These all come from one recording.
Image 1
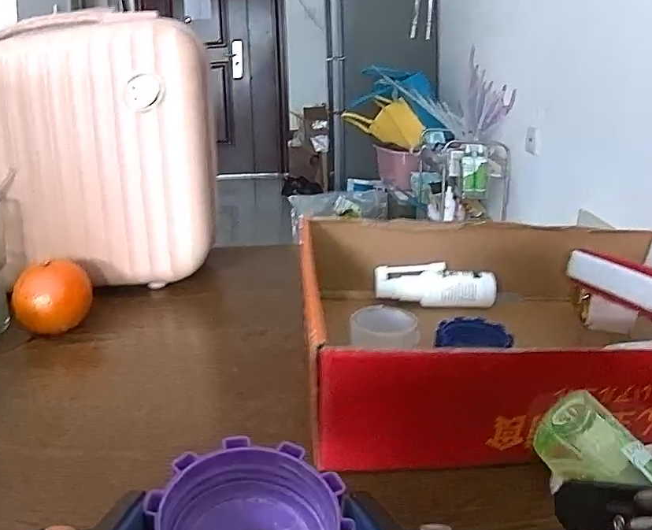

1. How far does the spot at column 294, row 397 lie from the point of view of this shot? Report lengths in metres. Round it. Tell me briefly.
Its depth is about 0.35 m.
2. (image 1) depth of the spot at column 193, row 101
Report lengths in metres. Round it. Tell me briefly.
The camera is 0.46 m from the spot at column 193, row 101.
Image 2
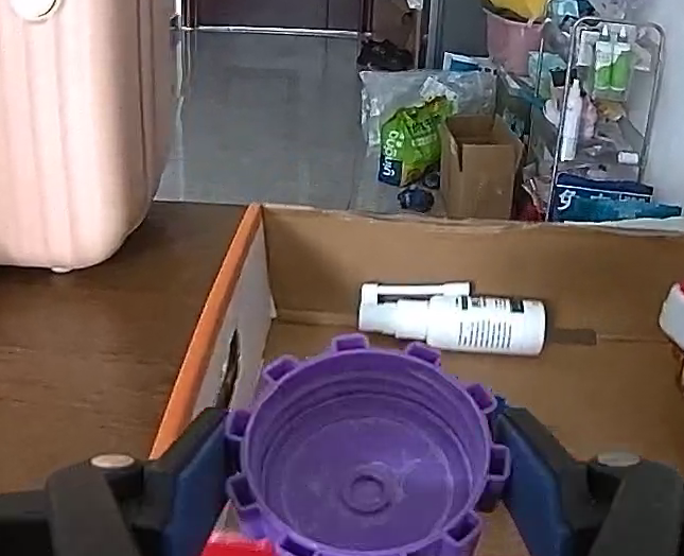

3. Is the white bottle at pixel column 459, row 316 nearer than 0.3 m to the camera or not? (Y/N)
N
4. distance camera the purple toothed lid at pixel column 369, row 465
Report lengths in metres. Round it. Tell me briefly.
Close to 0.15 m.
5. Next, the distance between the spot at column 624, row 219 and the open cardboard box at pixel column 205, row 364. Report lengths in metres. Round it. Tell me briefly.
Straight line: 1.65 m.
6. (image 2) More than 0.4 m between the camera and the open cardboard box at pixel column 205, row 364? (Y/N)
N
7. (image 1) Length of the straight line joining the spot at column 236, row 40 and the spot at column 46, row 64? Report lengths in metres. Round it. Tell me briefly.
Roughly 4.37 m.
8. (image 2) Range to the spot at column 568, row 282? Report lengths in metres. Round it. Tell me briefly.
I'd estimate 0.42 m.
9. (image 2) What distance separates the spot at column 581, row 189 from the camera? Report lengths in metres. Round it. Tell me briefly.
Around 1.95 m.
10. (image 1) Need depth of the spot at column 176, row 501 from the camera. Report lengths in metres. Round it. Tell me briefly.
0.14 m.
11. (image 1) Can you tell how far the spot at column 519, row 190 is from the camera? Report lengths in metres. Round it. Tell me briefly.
The camera is 2.02 m from the spot at column 519, row 190.
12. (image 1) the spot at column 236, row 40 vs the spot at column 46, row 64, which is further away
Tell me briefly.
The farther one is the spot at column 236, row 40.
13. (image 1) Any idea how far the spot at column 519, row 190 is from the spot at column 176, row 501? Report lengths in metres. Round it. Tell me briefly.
Estimated: 2.05 m.
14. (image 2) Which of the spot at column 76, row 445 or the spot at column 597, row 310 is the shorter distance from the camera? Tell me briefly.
That would be the spot at column 76, row 445.
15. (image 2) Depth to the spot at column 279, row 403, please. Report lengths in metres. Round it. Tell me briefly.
Roughly 0.15 m.
